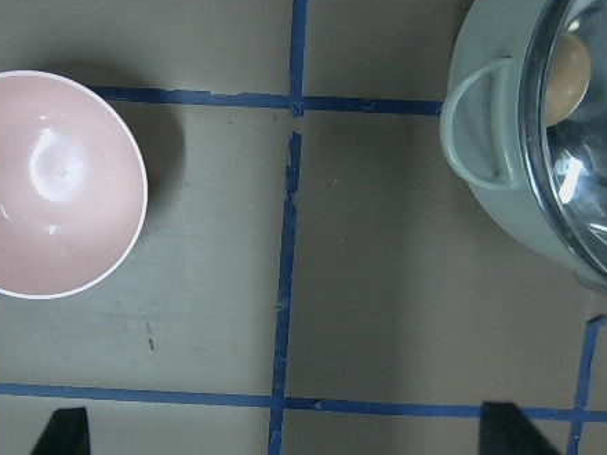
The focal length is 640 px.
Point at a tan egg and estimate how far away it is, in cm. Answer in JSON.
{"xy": [571, 65], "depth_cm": 38.6}
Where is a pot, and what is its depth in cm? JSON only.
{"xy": [599, 148], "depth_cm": 42.8}
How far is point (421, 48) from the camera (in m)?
0.46
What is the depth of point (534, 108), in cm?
33.1
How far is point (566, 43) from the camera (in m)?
0.38
